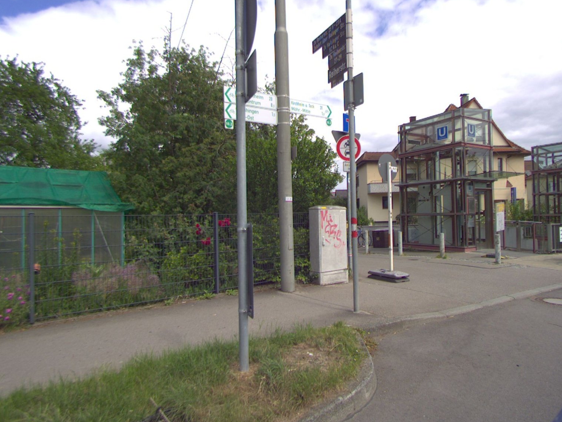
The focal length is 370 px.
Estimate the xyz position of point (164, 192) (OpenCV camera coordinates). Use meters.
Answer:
(-2.90, -0.45, 9.28)

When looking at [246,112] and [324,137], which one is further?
[324,137]

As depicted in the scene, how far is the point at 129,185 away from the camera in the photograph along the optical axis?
8.43 meters

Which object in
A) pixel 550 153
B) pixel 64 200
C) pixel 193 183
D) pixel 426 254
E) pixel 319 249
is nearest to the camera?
pixel 319 249

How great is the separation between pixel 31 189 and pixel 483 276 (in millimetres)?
9887

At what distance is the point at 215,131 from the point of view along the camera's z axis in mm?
8463

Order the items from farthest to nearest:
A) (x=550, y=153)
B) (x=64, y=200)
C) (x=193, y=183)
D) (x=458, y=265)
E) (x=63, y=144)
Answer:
1. (x=550, y=153)
2. (x=63, y=144)
3. (x=458, y=265)
4. (x=193, y=183)
5. (x=64, y=200)

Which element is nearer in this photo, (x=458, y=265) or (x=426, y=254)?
(x=458, y=265)

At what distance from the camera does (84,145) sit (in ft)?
62.6

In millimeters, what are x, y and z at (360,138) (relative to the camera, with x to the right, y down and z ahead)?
(1823, -1592, 8423)

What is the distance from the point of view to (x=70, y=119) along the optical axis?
20.9m

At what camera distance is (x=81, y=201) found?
8074 millimetres

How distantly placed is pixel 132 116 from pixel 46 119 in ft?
42.8

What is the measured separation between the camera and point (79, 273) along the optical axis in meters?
6.47

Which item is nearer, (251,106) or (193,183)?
(251,106)

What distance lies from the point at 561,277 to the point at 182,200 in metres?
8.58

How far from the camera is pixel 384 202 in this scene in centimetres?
4232

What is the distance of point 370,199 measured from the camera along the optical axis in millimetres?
36837

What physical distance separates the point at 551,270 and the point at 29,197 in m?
11.7

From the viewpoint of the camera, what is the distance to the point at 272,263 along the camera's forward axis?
7204mm

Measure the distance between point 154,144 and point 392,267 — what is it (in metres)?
7.73

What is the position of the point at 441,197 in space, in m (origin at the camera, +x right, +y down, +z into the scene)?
(6.13, -0.49, 13.84)

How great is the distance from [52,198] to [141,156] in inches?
78.7
